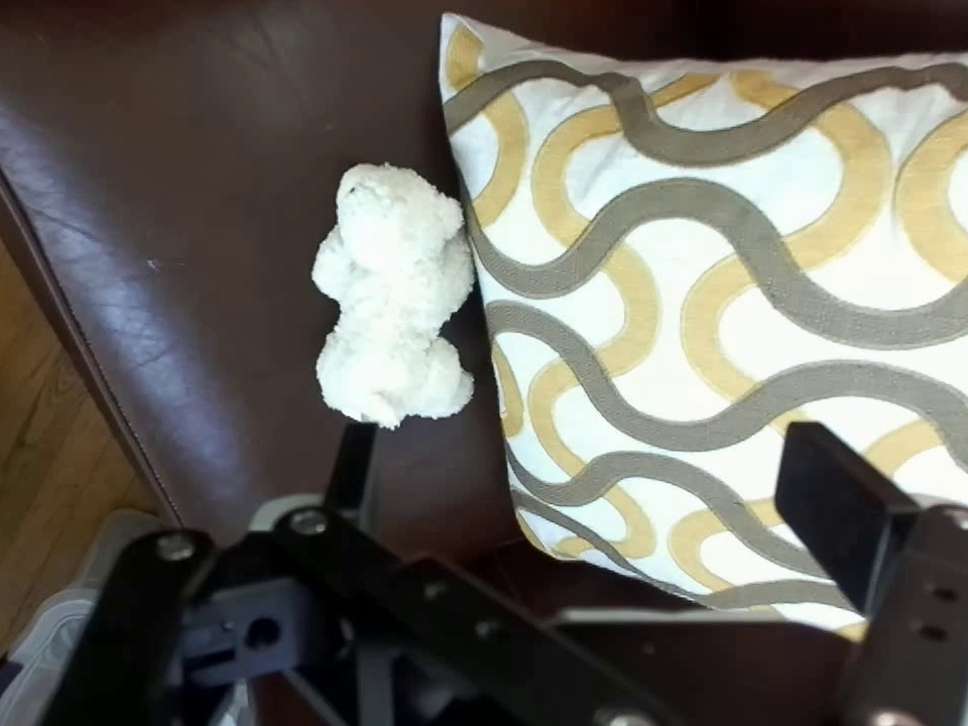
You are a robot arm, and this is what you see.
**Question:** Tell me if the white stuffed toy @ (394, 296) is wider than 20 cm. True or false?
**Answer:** false

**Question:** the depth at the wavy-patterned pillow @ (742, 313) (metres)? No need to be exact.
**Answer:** I'd estimate 0.39 m.

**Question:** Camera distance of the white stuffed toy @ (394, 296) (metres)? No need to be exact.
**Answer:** Around 0.47 m.

